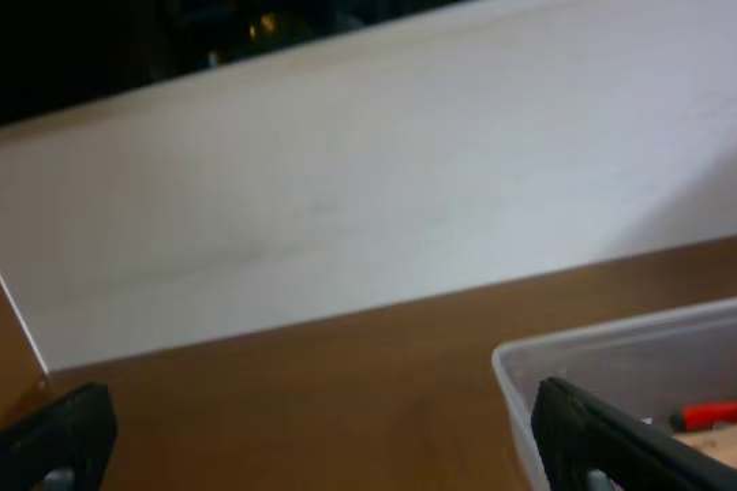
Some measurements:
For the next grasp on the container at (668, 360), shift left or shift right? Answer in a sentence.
To center on the container, the arm must translate right.
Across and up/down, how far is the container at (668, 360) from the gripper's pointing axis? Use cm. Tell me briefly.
It's 27.9cm to the right and 16.9cm down.
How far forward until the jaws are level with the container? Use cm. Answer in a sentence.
Counting only the direction the gripper points, the container is ahead of the jaw tips by 21.1cm.
